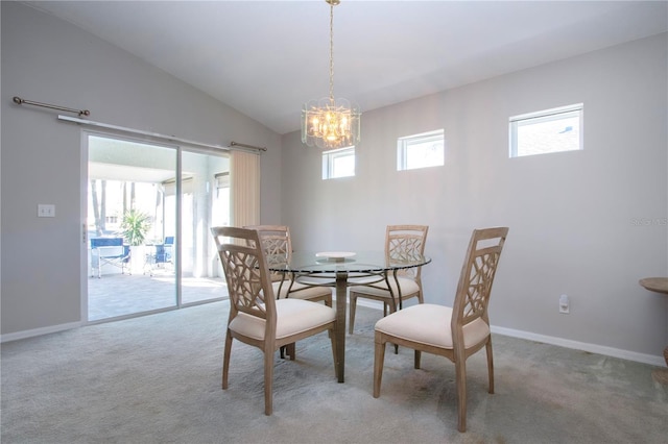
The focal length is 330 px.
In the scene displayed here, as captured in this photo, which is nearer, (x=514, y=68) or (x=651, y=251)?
(x=651, y=251)

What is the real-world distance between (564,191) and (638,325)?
1114 millimetres

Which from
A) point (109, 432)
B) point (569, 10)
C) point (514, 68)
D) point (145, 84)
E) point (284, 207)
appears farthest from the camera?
point (284, 207)

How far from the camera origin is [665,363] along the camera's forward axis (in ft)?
7.43

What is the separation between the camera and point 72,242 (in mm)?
3244

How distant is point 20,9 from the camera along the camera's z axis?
2.91m

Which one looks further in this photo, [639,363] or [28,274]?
[28,274]

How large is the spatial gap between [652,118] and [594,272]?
119 cm

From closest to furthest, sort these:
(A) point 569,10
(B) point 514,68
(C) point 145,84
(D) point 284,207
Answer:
(A) point 569,10
(B) point 514,68
(C) point 145,84
(D) point 284,207

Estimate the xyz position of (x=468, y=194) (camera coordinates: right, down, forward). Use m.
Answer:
(1.32, -0.27, 3.21)

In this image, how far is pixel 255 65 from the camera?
138 inches

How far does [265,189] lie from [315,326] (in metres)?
3.30

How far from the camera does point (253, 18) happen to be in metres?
2.82

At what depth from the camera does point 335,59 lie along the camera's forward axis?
3.19m

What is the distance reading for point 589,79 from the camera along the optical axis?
8.50 feet

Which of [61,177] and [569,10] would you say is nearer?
[569,10]

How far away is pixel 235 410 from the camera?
1787 millimetres

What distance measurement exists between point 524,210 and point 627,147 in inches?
32.2

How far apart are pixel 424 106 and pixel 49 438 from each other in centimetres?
380

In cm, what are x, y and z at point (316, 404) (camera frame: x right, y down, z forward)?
(-10, 103, 184)

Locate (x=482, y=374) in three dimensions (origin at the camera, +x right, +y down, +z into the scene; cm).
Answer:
(99, 102, 218)

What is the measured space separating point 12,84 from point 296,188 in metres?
3.14

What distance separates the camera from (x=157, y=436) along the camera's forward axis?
61.9 inches
